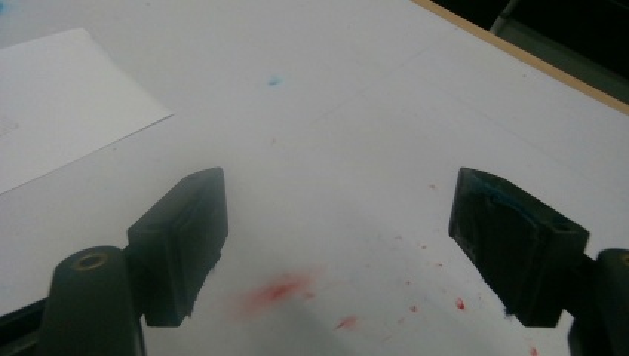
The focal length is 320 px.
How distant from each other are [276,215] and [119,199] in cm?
7.3

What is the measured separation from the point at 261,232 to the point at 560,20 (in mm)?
1650

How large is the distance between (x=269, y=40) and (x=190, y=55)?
6.7 centimetres

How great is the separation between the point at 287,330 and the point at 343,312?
2.6cm

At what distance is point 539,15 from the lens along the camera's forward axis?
51.31 inches

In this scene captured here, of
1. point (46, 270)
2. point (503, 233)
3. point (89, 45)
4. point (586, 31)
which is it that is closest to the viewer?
point (503, 233)

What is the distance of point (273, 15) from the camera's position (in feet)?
0.960

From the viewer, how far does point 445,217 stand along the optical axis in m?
0.186

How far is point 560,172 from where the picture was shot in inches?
9.51

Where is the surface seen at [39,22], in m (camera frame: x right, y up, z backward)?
(-0.183, 0.103, -0.214)

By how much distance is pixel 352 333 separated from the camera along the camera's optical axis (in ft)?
0.440

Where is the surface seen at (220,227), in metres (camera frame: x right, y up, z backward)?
(-0.027, -0.014, -0.092)

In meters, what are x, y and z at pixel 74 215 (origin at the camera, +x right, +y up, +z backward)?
(-0.104, -0.017, -0.139)

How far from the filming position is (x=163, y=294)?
0.067 metres

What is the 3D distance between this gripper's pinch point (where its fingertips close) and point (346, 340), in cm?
6.4

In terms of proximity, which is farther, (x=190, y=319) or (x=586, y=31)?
(x=586, y=31)

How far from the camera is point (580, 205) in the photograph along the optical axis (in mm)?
223

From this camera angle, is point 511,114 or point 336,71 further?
point 511,114

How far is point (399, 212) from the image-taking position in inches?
7.10

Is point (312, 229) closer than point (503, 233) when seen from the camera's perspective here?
No

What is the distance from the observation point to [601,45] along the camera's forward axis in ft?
4.134

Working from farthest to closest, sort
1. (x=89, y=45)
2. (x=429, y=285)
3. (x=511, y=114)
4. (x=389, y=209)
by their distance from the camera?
(x=511, y=114) > (x=89, y=45) > (x=389, y=209) > (x=429, y=285)

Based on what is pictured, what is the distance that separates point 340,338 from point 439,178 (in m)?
0.121

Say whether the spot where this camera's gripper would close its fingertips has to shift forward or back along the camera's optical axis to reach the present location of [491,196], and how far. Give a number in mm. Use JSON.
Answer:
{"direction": "back", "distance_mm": 32}

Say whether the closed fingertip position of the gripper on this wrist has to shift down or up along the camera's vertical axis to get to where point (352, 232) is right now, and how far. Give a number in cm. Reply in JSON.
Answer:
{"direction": "down", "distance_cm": 2.1}

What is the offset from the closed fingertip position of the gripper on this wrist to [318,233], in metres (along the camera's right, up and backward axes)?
(-0.007, -0.021, -0.048)

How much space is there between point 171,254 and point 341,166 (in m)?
0.136
